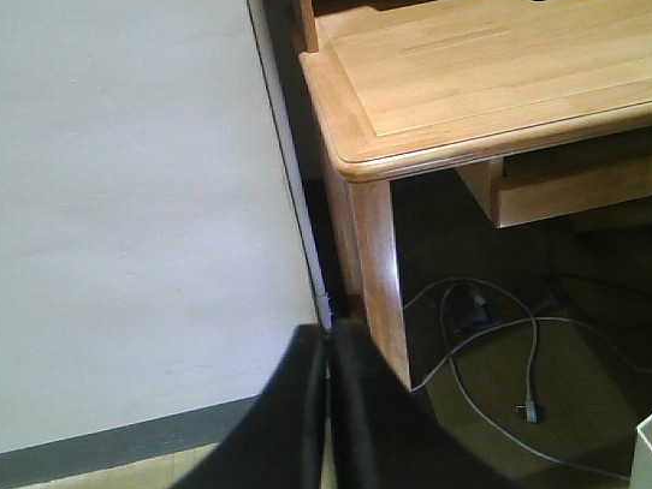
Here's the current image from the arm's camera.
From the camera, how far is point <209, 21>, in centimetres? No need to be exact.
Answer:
around 72 centimetres
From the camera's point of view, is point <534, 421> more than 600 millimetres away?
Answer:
yes
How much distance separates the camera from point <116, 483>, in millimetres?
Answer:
around 1183 millimetres
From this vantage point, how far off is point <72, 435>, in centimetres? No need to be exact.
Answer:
around 114 centimetres
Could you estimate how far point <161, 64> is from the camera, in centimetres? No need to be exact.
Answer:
around 74 centimetres
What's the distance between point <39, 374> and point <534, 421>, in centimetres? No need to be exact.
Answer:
around 90 centimetres
